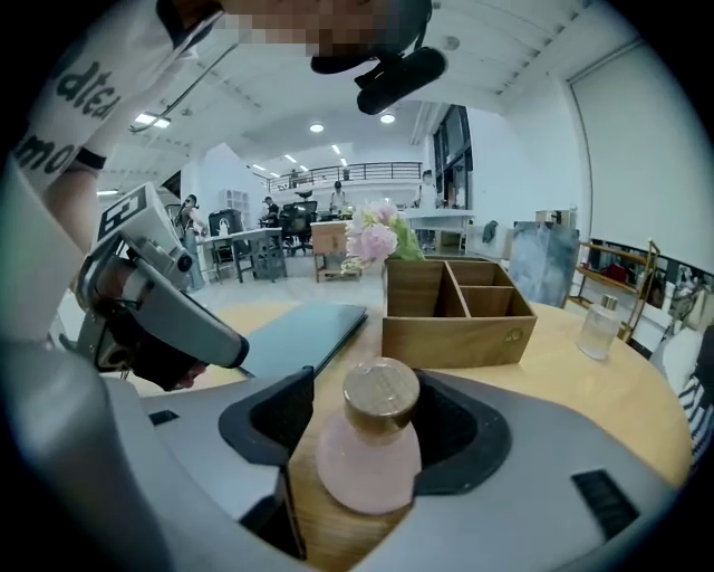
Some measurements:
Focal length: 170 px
Out of the spot at pixel [280, 251] and the spot at pixel [515, 267], which is closer in?
the spot at pixel [515, 267]
When you look at this picture and think about how far things are from the camera, which would you say is nearer, the spot at pixel [338, 401] or the spot at pixel [341, 251]?
the spot at pixel [338, 401]
Please compare the spot at pixel [436, 223] and the spot at pixel [497, 343] and say which is nearer to the camera.
the spot at pixel [497, 343]
